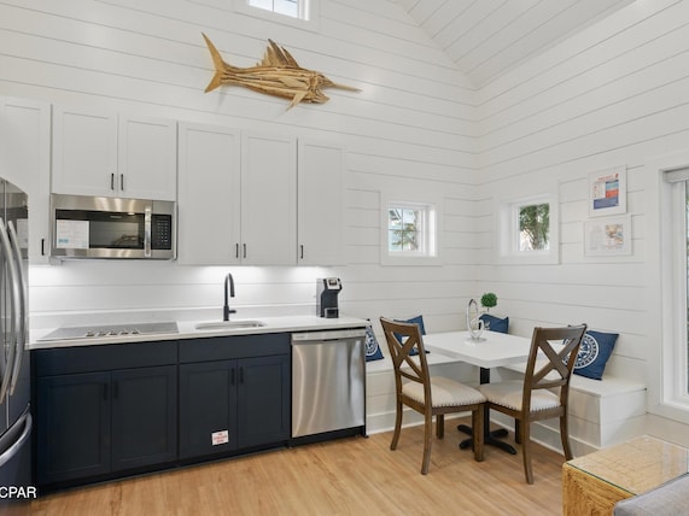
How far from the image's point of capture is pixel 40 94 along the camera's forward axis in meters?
3.09

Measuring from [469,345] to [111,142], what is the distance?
2976mm

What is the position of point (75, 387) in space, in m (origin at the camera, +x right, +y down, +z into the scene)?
(-1.65, 0.79, 2.59)

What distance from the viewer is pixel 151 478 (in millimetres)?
2788

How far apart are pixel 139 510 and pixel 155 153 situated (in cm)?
232

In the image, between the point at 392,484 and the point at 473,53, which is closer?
the point at 392,484

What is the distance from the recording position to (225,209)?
3.30m

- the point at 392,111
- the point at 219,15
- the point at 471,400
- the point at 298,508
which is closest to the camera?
the point at 298,508

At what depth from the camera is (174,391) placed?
2.84 meters

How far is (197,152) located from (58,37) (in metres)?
1.33

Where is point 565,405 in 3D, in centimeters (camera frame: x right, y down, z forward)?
(150, 100, 293)

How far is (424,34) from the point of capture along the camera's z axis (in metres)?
4.64

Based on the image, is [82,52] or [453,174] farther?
[453,174]

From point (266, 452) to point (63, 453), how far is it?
1.31m

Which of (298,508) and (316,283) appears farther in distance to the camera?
(316,283)

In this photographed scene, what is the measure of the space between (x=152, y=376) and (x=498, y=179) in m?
3.81

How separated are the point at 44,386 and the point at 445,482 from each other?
8.39ft

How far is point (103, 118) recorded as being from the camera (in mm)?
2937

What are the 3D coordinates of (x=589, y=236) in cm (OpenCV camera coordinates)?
(205, -18, 363)

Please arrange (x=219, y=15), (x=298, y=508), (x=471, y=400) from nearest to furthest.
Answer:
(x=298, y=508) → (x=471, y=400) → (x=219, y=15)

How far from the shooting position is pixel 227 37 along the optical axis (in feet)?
12.2

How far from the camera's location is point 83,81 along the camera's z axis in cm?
322

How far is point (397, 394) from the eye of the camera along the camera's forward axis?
328 centimetres
